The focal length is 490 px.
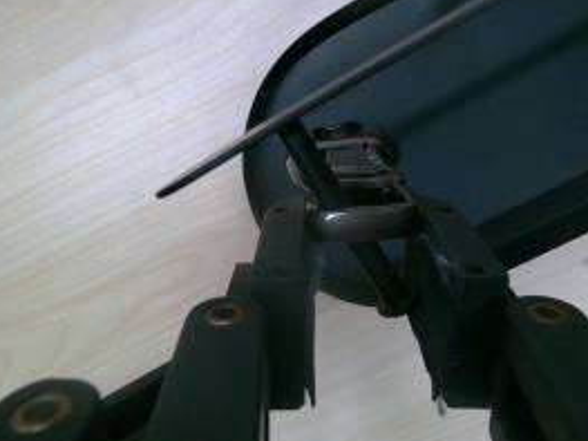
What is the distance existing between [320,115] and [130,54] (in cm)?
10.5

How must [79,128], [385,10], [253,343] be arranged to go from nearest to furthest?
[253,343] < [385,10] < [79,128]

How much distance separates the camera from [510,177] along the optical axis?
0.857 ft

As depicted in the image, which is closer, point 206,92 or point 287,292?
point 287,292

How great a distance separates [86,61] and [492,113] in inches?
8.56

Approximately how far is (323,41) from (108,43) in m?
0.112

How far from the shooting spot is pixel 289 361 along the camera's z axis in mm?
78

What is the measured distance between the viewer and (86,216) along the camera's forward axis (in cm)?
27.9

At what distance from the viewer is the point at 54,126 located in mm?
267

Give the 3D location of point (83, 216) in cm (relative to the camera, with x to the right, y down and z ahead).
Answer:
(-11.8, -0.3, 27.9)

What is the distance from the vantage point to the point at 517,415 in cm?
6.8

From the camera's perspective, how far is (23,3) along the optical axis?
0.252 m

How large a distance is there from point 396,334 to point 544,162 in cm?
12.8

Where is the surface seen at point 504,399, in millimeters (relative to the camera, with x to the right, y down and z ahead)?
(31, 27, 71)

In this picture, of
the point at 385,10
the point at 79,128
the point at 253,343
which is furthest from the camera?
the point at 79,128

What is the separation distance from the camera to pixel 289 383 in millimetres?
79

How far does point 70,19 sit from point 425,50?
185mm

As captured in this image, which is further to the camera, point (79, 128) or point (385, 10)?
point (79, 128)

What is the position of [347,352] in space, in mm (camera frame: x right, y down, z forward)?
(32, 79, 292)

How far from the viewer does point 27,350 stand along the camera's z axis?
11.88 inches

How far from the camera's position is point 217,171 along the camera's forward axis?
26.8 centimetres

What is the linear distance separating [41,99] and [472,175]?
0.237 m
